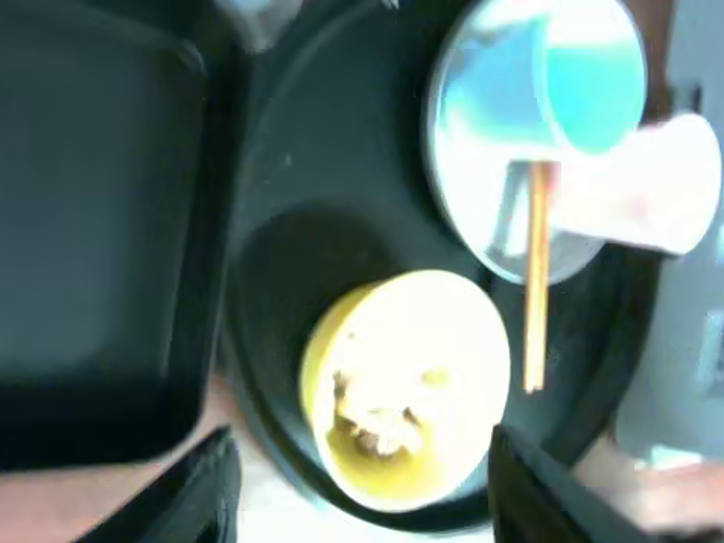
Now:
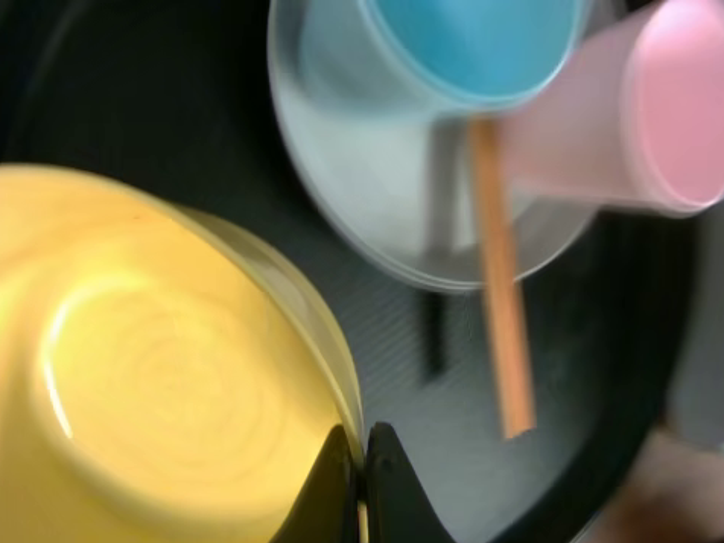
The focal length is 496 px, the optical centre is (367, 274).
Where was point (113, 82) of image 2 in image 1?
[337, 78]
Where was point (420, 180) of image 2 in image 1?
[495, 198]
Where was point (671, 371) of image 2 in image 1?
[625, 384]
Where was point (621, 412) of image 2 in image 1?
[586, 408]
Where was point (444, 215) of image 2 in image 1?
[505, 226]
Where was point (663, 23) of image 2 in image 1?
[679, 132]
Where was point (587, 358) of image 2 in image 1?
[571, 360]
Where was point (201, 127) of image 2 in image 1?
[379, 122]
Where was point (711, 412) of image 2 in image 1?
[647, 421]
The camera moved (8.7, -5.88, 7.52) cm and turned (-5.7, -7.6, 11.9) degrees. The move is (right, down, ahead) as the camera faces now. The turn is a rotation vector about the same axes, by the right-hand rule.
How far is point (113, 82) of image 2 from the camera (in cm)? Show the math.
Match in image 1: (337, 78)
Lens distortion: small
Corrected for the turn = (337, 78) rotated by (5.7, 7.6, -11.9) degrees = (356, 24)
Shift in x = 356 - 113 = 243 px
Pixels from centre = 356 - 367 = -11 px
Depth = (focal length * move right - pixels from centre * move ahead) / shift = (496 * 8.7 - (-11) * 7.52) / 243 = (4315.2 - (-82.72)) / 243 = 4397.92 / 243 = 18.1 cm
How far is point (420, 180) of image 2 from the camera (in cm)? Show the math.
Match in image 1: (495, 198)
Lens distortion: small
Corrected for the turn = (495, 198) rotated by (5.7, 7.6, -11.9) degrees = (546, 109)
Shift in x = 546 - 420 = 126 px
Pixels from centre = 546 - 367 = 179 px
Depth = (focal length * move right - pixels from centre * move ahead) / shift = (496 * 8.7 - 179 * 7.52) / 126 = (4315.2 - 1346.08) / 126 = 2969.12 / 126 = 23.6 cm
